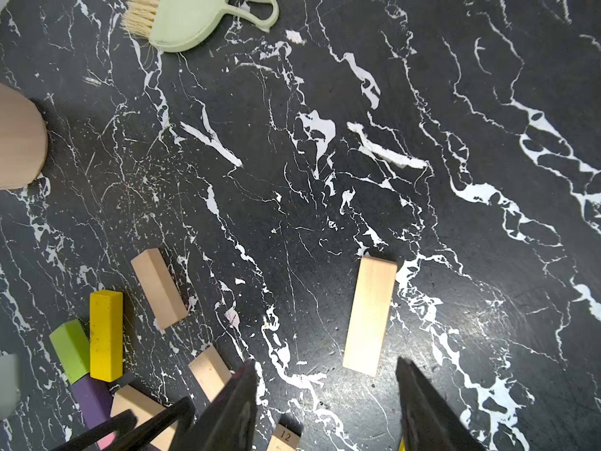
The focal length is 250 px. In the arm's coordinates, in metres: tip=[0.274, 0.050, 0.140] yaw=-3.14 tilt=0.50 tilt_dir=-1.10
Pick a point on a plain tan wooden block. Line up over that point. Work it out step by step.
Plain tan wooden block: at (376, 276)
Spot straight below the gripper: (364, 291)
Error right in the picture ~ 0.009 m
Error up in the picture ~ 0.012 m
Picture right, in the arm's axes = (cos(yaw), sin(yaw)) = (cos(-3.14), sin(-3.14)) = (-1.000, -0.002)
Picture up, in the arm's axes = (-sin(yaw), cos(yaw)) = (0.002, -1.000)
Move = error right * picture right + error up * picture up = 0.009 * (-1.000, -0.002) + 0.012 * (0.002, -1.000) = (-0.009, -0.012) m
Target = tip + move = (0.274, 0.050) + (-0.009, -0.012) = (0.265, 0.038) m
Distance to move = sqrt((-0.009)**2 + (-0.012)**2) = 0.015 m
Lined up to begin with (within 0.02 m)? 0.015 < 0.02, so yes
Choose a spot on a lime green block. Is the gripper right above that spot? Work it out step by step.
Lime green block: at (68, 339)
Spot straight below the gripper: (364, 291)
Error right in the picture ~ -0.339 m
Error up in the picture ~ -0.074 m
Picture right, in the arm's axes = (cos(yaw), sin(yaw)) = (cos(-3.14), sin(-3.14)) = (-1.000, -0.002)
Picture up, in the arm's axes = (-sin(yaw), cos(yaw)) = (0.002, -1.000)
Move = error right * picture right + error up * picture up = -0.339 * (-1.000, -0.002) + (-0.074) * (0.002, -1.000) = (0.339, 0.075) m
Target = tip + move = (0.274, 0.050) + (0.339, 0.075) = (0.613, 0.125) m
Distance to move = sqrt(0.339**2 + 0.075**2) = 0.347 m
Lined up (within 0.02 m)? 0.347 >= 0.02, so no
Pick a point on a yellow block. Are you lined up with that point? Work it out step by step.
Yellow block: at (105, 301)
Spot straight below the gripper: (364, 291)
Error right in the picture ~ -0.280 m
Error up in the picture ~ -0.029 m
Picture right, in the arm's axes = (cos(yaw), sin(yaw)) = (cos(-3.14), sin(-3.14)) = (-1.000, -0.002)
Picture up, in the arm's axes = (-sin(yaw), cos(yaw)) = (0.002, -1.000)
Move = error right * picture right + error up * picture up = -0.280 * (-1.000, -0.002) + (-0.029) * (0.002, -1.000) = (0.280, 0.030) m
Target = tip + move = (0.274, 0.050) + (0.280, 0.030) = (0.554, 0.080) m
Distance to move = sqrt(0.280**2 + 0.030**2) = 0.282 m
Lined up (within 0.02 m)? 0.282 >= 0.02, so no
